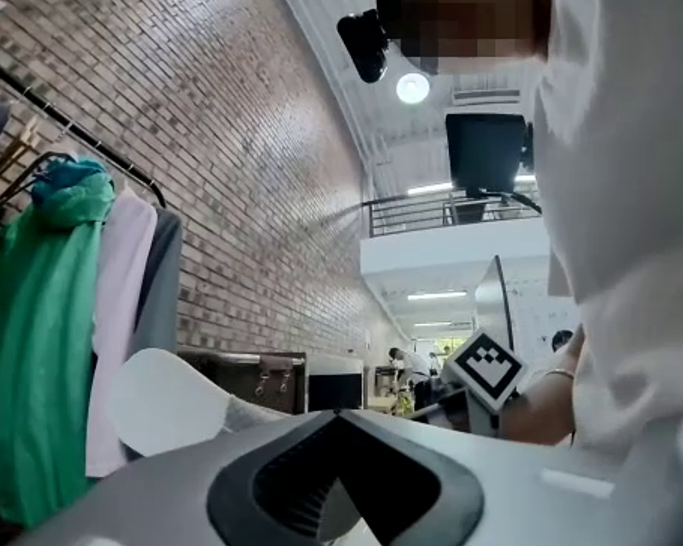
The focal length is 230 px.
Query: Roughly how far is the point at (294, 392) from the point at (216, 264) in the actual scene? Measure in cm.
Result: 73.2 centimeters
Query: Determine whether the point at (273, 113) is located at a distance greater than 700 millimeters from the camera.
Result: yes
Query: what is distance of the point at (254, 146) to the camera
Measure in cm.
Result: 136.5 centimeters
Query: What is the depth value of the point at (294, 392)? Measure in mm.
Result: 655 millimeters
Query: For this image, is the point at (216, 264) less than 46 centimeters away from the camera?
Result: no
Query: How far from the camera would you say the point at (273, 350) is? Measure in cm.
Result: 136.7 centimeters
